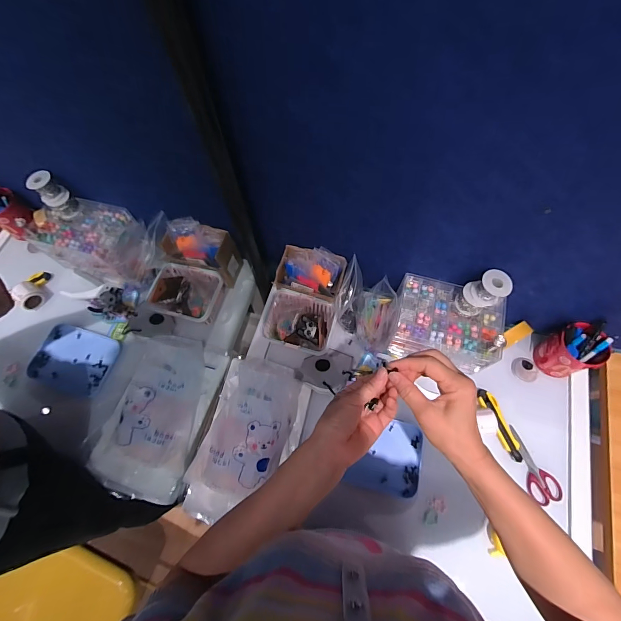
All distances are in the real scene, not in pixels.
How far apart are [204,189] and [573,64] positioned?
0.602 m

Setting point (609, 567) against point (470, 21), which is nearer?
point (470, 21)

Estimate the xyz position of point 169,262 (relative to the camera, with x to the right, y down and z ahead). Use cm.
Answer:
(-34.2, -11.6, 82.8)

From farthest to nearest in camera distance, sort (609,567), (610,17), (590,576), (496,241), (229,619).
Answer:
(609,567)
(496,241)
(590,576)
(610,17)
(229,619)

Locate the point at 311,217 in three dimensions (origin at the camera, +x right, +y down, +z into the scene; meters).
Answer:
(0.003, -0.185, 0.676)

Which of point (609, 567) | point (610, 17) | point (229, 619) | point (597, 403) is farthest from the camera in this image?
point (597, 403)

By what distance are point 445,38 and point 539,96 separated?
0.125 meters

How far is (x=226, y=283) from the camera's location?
2.803ft

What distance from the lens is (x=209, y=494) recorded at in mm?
690

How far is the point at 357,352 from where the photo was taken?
830 millimetres

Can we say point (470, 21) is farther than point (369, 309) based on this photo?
No

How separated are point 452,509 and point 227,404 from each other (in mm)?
509

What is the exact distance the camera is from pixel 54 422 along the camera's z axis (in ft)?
2.475

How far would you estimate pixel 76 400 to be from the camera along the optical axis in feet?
2.548

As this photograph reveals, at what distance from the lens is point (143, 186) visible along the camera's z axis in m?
0.788

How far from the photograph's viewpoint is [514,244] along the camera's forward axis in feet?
1.905

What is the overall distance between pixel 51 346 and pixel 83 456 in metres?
0.294

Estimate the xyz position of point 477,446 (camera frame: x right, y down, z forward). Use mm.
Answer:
(182, 149, 372)

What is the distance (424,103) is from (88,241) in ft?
2.613

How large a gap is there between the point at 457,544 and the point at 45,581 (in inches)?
46.76

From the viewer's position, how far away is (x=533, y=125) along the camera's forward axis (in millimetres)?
402

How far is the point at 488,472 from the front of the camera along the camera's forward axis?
0.368 meters
